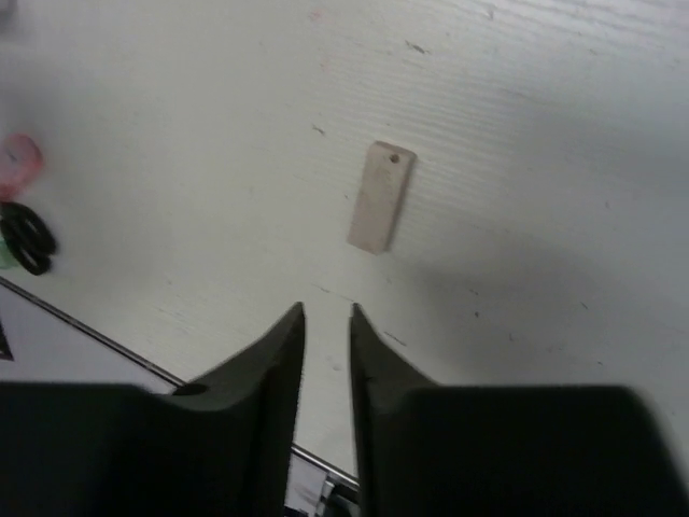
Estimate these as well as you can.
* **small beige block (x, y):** (381, 197)
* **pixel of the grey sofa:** not in this picture
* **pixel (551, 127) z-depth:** 171 mm
